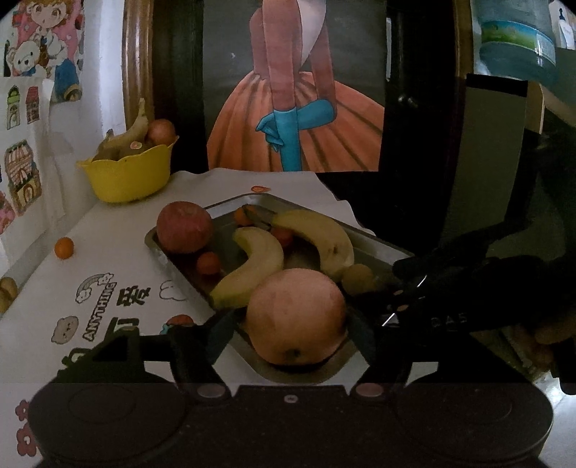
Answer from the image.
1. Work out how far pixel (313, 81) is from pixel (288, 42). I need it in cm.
15.5
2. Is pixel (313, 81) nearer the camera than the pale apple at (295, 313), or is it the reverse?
pale apple at (295, 313)
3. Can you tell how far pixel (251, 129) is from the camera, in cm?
78.6
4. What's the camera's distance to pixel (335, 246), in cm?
26.7
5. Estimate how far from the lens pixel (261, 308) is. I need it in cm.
14.4
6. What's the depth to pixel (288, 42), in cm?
65.3
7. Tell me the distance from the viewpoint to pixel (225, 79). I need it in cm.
68.5
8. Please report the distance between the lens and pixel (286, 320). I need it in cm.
13.7
